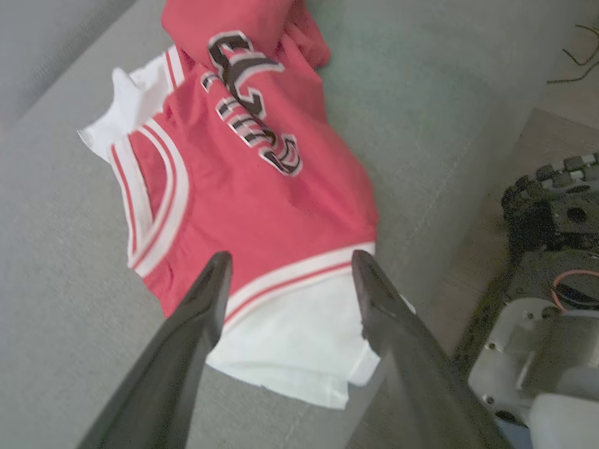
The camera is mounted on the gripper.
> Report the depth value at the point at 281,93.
234 millimeters
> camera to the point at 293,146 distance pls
231 millimeters
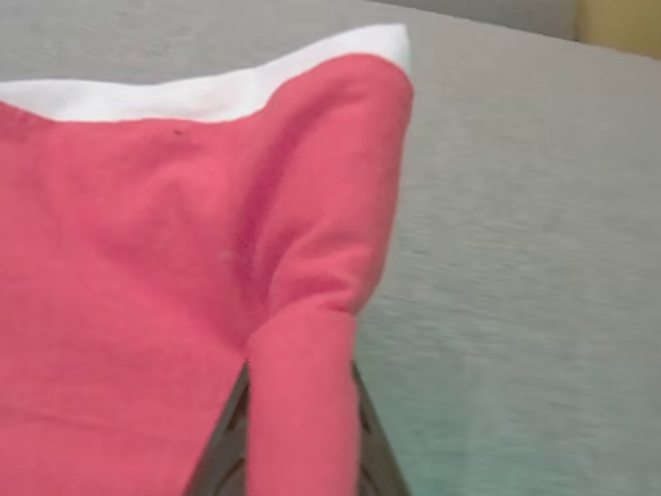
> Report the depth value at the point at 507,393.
153 millimeters
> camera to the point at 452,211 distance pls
197 millimeters
